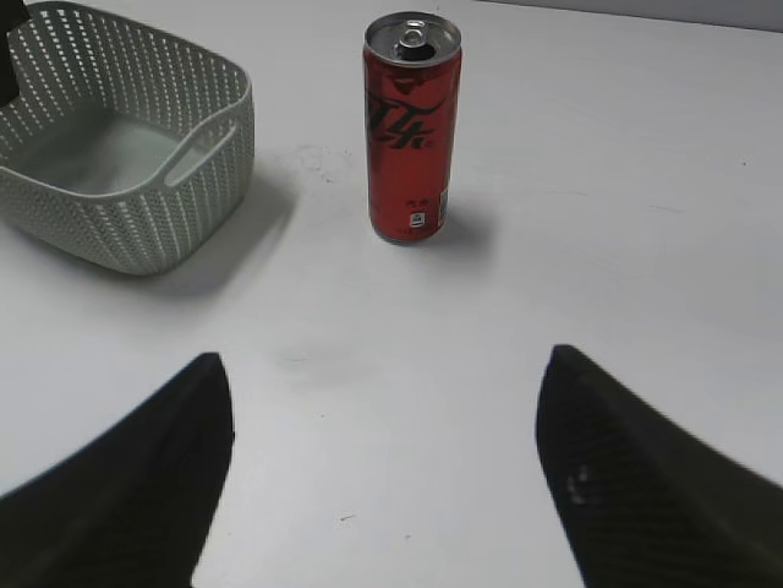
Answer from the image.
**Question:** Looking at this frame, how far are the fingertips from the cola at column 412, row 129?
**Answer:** ~24.5 cm

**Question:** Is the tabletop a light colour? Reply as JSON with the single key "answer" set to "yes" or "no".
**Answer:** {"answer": "yes"}

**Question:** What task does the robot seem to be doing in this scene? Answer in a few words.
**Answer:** Probably putting an item into a container

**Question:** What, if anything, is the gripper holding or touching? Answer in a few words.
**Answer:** Nothing

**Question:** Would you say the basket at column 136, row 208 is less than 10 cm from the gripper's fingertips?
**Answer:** Nope

